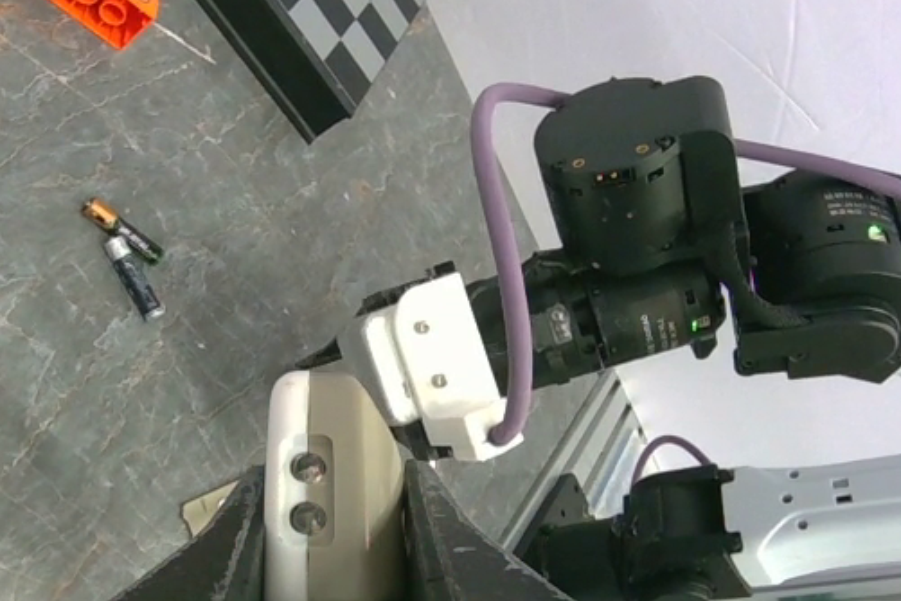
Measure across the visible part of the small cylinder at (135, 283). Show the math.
Real span ≈ 4.1 cm
Edge pixels: (111, 238), (154, 317)
Apparent span = √((154 − 111)² + (317 − 238)²) = 90 px
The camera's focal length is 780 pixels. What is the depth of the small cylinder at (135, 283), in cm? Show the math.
Distance from the camera = focal length × real span / apparent span = 780 × 4.1 / 90 = 35.5 cm
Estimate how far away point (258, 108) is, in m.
0.485
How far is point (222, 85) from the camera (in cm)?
46.4
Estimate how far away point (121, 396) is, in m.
0.350
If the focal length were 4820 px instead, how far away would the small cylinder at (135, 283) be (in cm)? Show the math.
Distance from the camera = focal length × real span / apparent span = 4820 × 4.1 / 90 = 219.6 cm
